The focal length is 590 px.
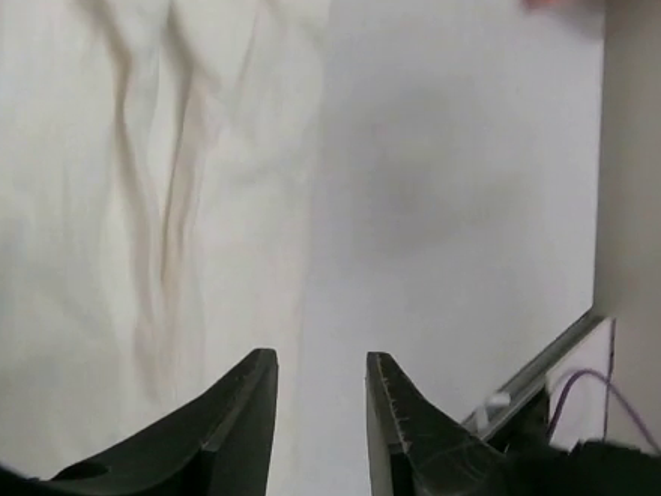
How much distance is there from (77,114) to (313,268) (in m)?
0.174

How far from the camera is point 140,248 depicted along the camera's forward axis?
0.304 metres

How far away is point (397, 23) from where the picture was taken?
1.368 ft

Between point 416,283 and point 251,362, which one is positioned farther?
point 416,283

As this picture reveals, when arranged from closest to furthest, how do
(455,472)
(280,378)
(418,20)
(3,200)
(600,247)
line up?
1. (455,472)
2. (3,200)
3. (280,378)
4. (418,20)
5. (600,247)

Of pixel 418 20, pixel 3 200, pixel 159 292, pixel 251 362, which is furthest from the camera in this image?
pixel 418 20

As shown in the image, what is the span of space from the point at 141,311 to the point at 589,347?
0.641 meters

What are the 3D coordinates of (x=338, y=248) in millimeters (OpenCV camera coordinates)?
(6, 1, 408)

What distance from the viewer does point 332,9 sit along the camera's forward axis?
1.224 feet

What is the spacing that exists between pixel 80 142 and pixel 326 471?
0.950 ft

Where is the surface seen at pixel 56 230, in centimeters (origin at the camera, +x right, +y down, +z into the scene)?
(-12.6, -0.8, 27.4)

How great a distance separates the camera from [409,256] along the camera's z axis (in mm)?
466

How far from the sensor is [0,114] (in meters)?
0.252

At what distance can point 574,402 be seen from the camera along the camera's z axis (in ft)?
2.508

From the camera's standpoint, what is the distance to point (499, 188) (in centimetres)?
54.9

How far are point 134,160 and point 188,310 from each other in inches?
3.40

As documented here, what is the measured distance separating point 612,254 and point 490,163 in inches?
12.61

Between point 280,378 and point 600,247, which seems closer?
point 280,378

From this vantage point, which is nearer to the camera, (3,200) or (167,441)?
(167,441)

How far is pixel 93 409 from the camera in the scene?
0.974 feet

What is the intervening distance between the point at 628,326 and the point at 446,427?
78.5cm

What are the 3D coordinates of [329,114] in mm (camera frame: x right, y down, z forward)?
(0, -84, 385)

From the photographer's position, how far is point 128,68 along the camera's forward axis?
0.288 m
